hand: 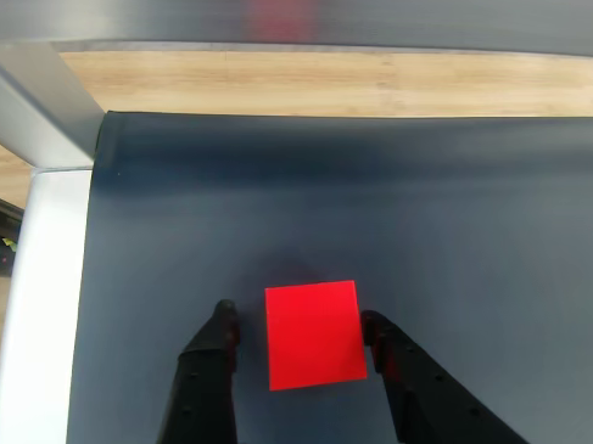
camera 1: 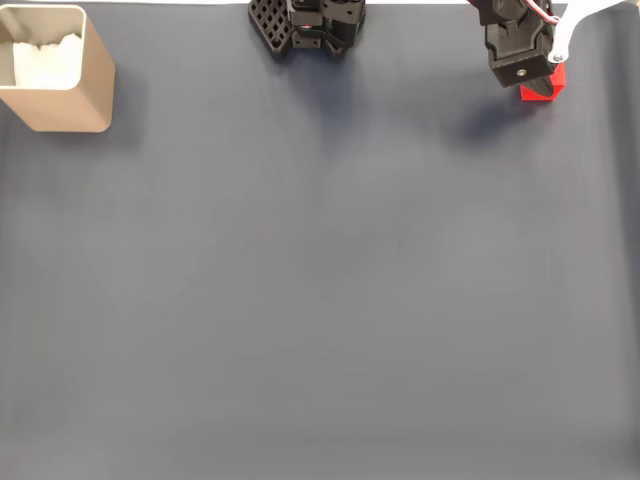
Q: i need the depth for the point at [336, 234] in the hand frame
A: Approximately 15.8 centimetres.
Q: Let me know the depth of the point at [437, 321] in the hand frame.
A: 14.9 centimetres, roughly.
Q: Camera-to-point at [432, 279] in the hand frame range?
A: Roughly 15.4 centimetres.
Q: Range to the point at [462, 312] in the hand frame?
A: About 15.0 centimetres from the camera.
